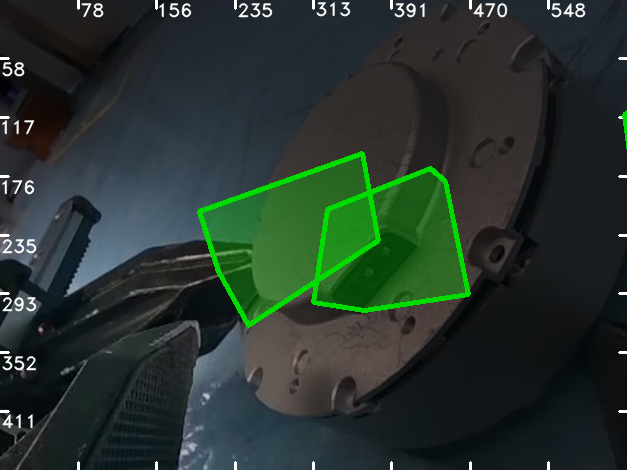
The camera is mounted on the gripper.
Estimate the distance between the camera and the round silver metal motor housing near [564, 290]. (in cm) About 9.0 cm
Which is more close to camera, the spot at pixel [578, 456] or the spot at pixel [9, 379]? The spot at pixel [578, 456]
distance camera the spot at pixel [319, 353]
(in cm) About 11.3 cm
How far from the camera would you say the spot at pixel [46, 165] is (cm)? About 98.3 cm
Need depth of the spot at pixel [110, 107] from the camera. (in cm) About 71.5 cm
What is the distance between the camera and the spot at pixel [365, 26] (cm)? About 25.2 cm
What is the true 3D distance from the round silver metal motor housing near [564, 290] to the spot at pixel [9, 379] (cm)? About 14.3 cm
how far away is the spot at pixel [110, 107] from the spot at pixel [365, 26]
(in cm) About 54.1 cm
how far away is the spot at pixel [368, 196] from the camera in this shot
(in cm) About 10.5 cm
